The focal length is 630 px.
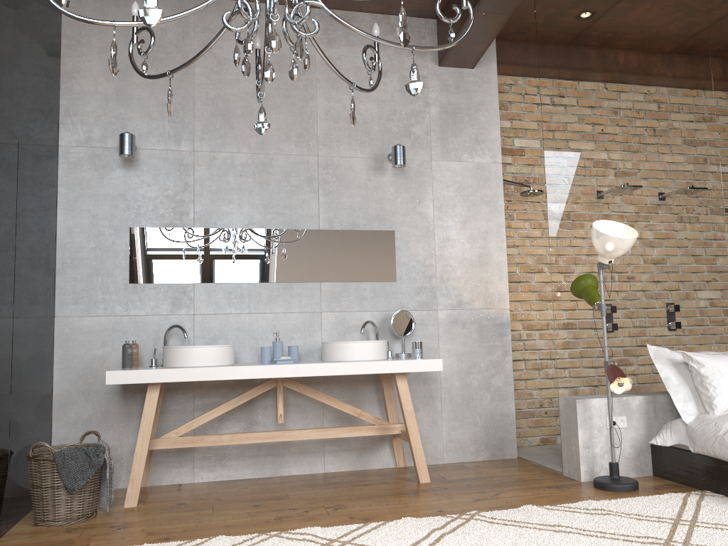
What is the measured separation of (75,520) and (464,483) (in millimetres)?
2198

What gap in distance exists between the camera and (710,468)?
3.50 meters

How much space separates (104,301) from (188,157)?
1123mm

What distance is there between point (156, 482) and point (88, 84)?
2679mm

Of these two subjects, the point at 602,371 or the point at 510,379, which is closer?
the point at 602,371

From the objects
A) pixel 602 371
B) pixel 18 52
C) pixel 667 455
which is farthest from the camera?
pixel 602 371

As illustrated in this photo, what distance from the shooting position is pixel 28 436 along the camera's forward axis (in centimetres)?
348

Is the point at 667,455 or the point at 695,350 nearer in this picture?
the point at 667,455

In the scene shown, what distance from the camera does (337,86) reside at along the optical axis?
4655mm

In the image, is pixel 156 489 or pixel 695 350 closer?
pixel 156 489

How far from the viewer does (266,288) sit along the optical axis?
14.4 feet

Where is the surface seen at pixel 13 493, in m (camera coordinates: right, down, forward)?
(-1.79, 1.12, 3.22)

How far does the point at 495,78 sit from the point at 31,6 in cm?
323

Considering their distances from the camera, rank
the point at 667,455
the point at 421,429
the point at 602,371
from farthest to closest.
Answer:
the point at 421,429 → the point at 602,371 → the point at 667,455

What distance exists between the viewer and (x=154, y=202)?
427 centimetres

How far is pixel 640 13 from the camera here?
457 centimetres

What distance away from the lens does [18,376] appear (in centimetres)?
331

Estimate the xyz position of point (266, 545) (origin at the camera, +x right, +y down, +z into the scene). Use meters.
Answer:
(-0.43, 1.20, 2.77)

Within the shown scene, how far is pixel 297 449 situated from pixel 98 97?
2.74m

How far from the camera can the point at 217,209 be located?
4358 mm

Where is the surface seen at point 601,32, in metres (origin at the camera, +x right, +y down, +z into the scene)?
(1.68, -1.71, 4.48)

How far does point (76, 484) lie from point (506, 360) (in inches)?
117

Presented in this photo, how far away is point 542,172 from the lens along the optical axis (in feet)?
17.8
